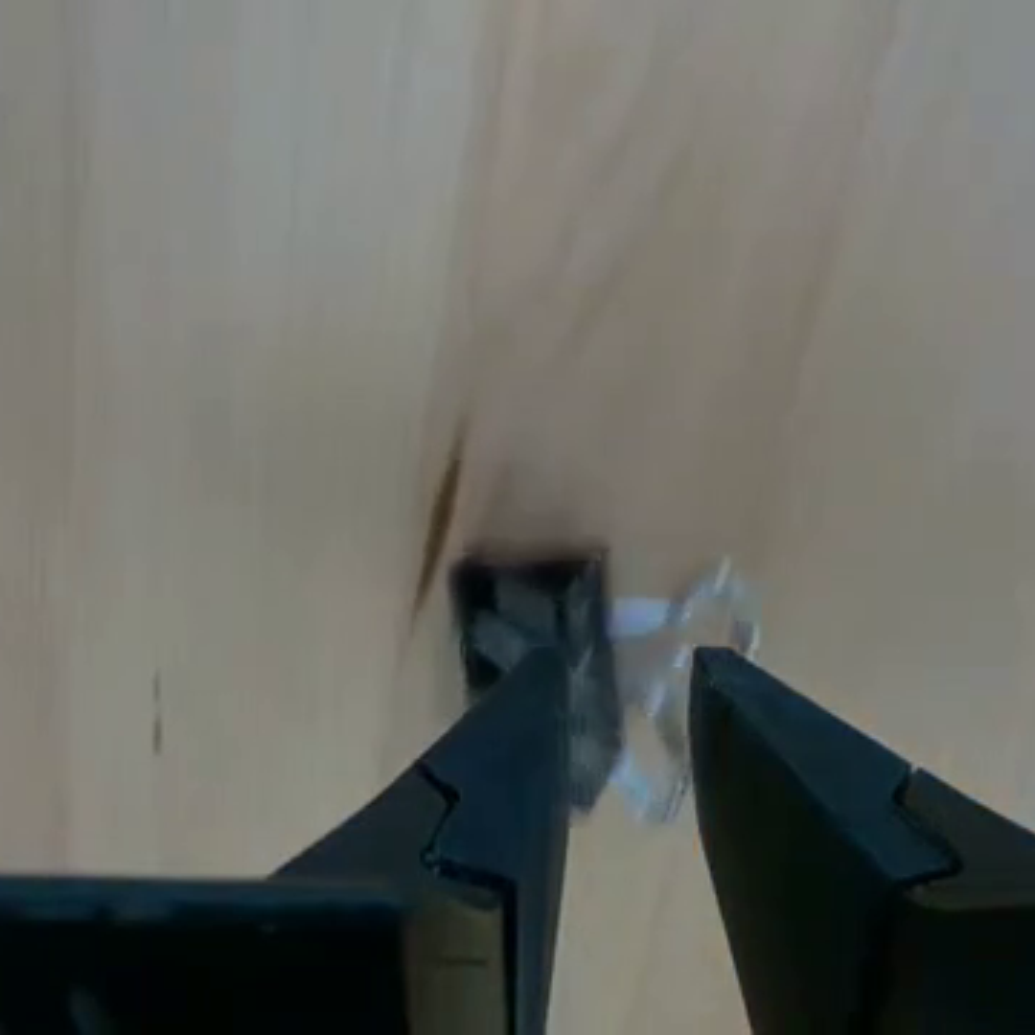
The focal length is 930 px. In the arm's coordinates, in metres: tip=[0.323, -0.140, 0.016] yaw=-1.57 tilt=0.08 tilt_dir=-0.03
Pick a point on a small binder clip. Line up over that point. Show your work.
Small binder clip: at (533, 599)
Spot straight below the gripper: (589, 620)
Gap right in the picture: about -0.008 m
Gap up in the picture: about 0.004 m
Picture right, in the arm's axes = (cos(yaw), sin(yaw)) = (cos(-1.57), sin(-1.57)) = (0.001, -1.000)
Picture up, in the arm's axes = (-sin(yaw), cos(yaw)) = (1.000, 0.001)
Move = gap right * picture right + gap up * picture up = -0.008 * (0.001, -1.000) + 0.004 * (1.000, 0.001) = (0.004, 0.008) m
Target = tip + move = (0.323, -0.140) + (0.004, 0.008) = (0.327, -0.132) m
Length of the move = sqrt(0.004^2 + 0.008^2) = 0.009 m
Lined up already (within 0.02 m)? 0.009 < 0.02, so yes
